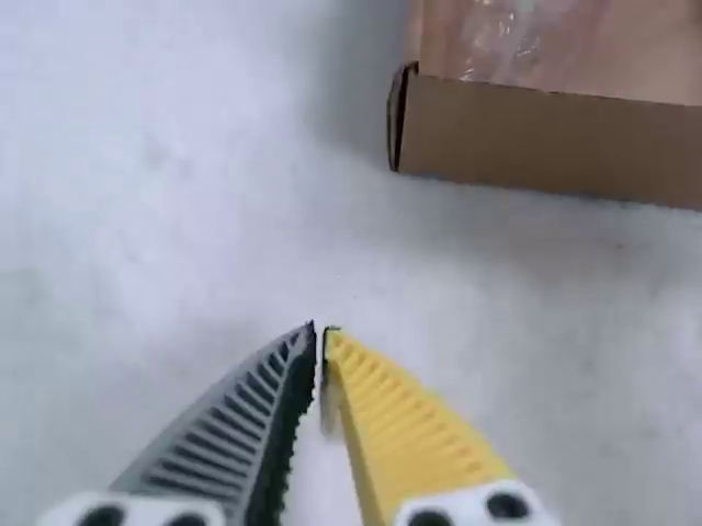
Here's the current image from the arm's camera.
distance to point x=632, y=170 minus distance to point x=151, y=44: -5.9cm
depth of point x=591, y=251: 17.3cm
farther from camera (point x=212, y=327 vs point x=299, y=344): Point x=212, y=327
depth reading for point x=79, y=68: 21.7cm
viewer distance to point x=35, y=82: 21.5cm
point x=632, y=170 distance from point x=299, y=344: 12.4cm
